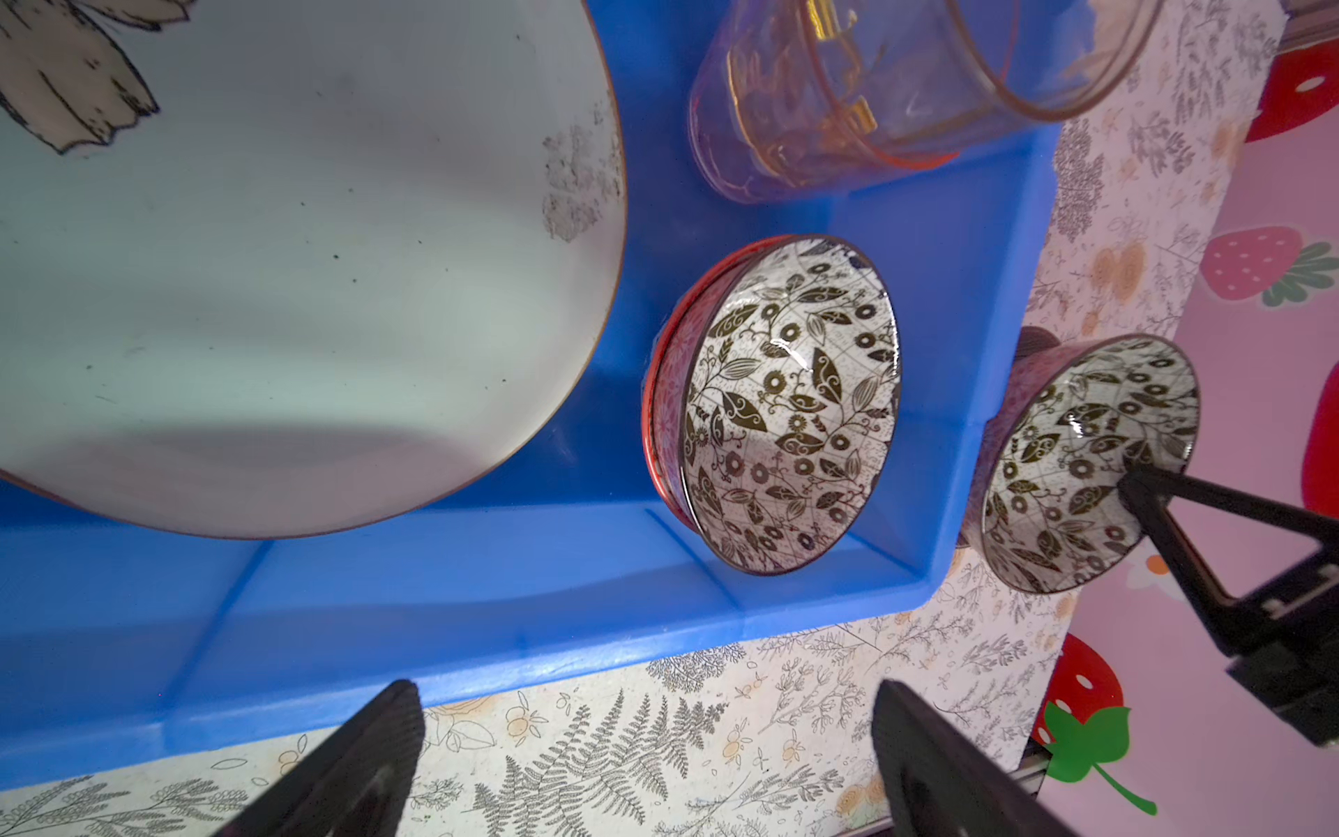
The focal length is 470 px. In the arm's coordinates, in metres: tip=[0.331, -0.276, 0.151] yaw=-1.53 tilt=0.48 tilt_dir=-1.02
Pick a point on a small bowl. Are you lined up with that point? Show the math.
Small bowl: pixel (774, 379)
Going straight down, the gripper lands at: (520, 489)
Error right in the picture ≈ 0.118 m
Error up in the picture ≈ 0.045 m
Picture right, in the arm's axes = (cos(yaw), sin(yaw)) = (cos(-1.53), sin(-1.53)) = (0.041, -0.999)
Picture up, in the arm's axes = (-sin(yaw), cos(yaw)) = (0.999, 0.041)
Move = error right × picture right + error up × picture up = 0.118 × (0.041, -0.999) + 0.045 × (0.999, 0.041) = (0.050, -0.116) m
New position = tip + move = (0.331, -0.276) + (0.050, -0.116) = (0.381, -0.392) m
Distance to move = √(0.050² + (-0.116)²) = 0.126 m
Lined up (within 0.02 m)? 0.126 ≥ 0.02, so no
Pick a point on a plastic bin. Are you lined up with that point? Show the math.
Plastic bin: pixel (174, 643)
Going straight down, the gripper lands at: (520, 489)
Error right in the picture ≈ -0.096 m
Error up in the picture ≈ -0.001 m
Picture right, in the arm's axes = (cos(yaw), sin(yaw)) = (cos(-1.53), sin(-1.53)) = (0.041, -0.999)
Picture up, in the arm's axes = (-sin(yaw), cos(yaw)) = (0.999, 0.041)
Move = error right × picture right + error up × picture up = -0.096 × (0.041, -0.999) + (-0.001) × (0.999, 0.041) = (-0.005, 0.096) m
New position = tip + move = (0.331, -0.276) + (-0.005, 0.096) = (0.326, -0.180) m
Distance to move = √((-0.005)² + 0.096²) = 0.096 m
Lined up (within 0.02 m)? 0.096 ≥ 0.02, so no
